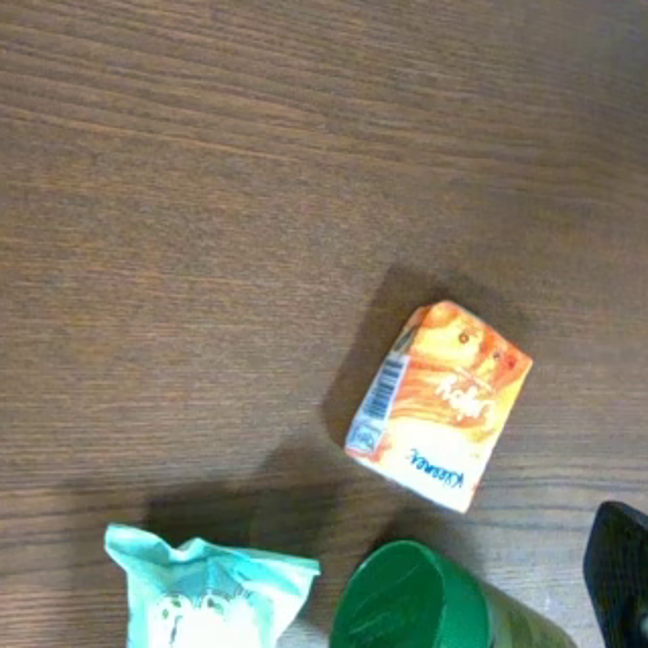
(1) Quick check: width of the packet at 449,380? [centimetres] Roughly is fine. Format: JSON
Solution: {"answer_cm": 6}
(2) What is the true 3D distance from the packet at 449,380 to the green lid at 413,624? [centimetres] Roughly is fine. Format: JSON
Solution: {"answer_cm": 9}
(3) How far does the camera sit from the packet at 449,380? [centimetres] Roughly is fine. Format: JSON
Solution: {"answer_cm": 27}
